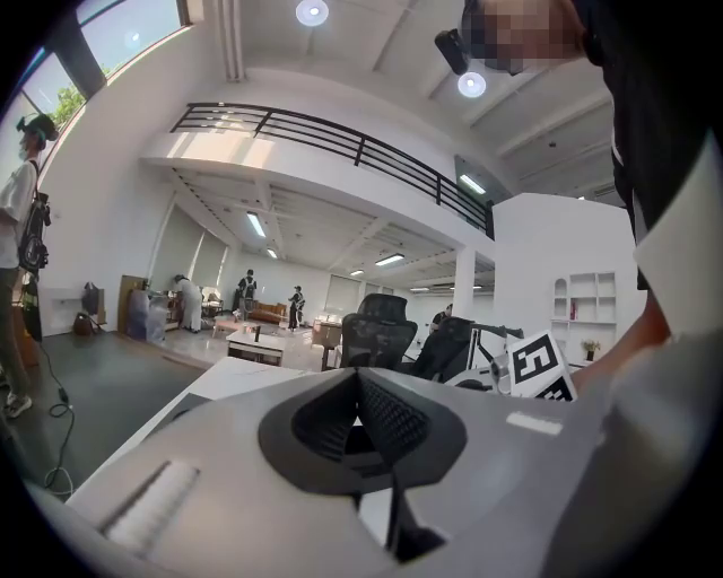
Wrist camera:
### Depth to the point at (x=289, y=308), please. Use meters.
5.81 m.

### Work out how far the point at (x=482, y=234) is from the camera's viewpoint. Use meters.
2.87 m.

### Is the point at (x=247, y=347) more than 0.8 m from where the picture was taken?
Yes.

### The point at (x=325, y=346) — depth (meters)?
1.24 m.

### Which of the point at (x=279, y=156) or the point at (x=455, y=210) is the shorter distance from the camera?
The point at (x=279, y=156).

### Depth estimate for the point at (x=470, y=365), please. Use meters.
1.75 m.

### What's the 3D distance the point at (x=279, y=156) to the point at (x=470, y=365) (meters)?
3.44 m.

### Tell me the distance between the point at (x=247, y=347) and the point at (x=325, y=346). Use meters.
0.95 m.

